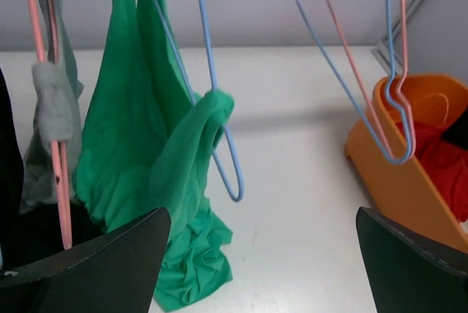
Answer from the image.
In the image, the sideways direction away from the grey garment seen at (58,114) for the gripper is right.
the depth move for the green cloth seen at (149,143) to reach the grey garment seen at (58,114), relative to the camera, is closer
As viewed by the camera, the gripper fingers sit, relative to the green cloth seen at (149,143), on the right.
